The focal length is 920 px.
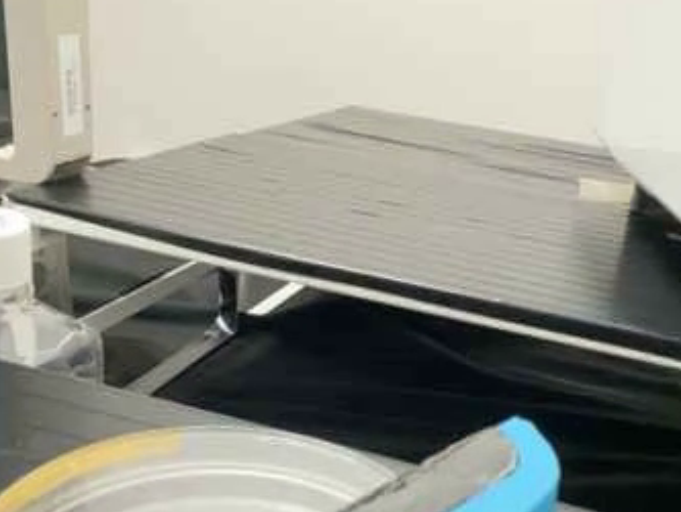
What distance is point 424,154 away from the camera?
0.758 meters

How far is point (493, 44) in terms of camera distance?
43.41 inches

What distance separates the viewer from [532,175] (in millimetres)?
723

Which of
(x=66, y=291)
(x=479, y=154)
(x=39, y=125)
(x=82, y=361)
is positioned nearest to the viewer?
(x=82, y=361)

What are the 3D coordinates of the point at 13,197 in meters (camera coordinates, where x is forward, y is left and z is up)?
(0.471, 0.160, 0.028)

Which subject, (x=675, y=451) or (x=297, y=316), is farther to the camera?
(x=297, y=316)

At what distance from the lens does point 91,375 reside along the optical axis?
16.38 inches

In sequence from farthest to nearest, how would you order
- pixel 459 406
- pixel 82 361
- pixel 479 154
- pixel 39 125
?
pixel 479 154 → pixel 459 406 → pixel 39 125 → pixel 82 361

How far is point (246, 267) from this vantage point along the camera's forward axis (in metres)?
0.437

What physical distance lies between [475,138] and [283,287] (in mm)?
233

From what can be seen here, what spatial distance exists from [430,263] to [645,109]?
0.500 feet

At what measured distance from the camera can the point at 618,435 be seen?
0.665 meters

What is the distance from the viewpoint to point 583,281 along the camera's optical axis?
0.440 m

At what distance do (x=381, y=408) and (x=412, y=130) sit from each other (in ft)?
1.015

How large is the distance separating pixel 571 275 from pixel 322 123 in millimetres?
439

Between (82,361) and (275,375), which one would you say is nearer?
(82,361)

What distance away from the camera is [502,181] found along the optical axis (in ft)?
2.222

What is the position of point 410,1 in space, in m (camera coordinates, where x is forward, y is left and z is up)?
(1.125, -0.084, 0.302)

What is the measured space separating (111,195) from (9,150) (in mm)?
60

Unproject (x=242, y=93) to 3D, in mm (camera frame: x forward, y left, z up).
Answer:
(1231, 126, 210)

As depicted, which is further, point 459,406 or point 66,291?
point 459,406

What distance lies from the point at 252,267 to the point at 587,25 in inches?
29.67

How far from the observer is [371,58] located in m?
1.158
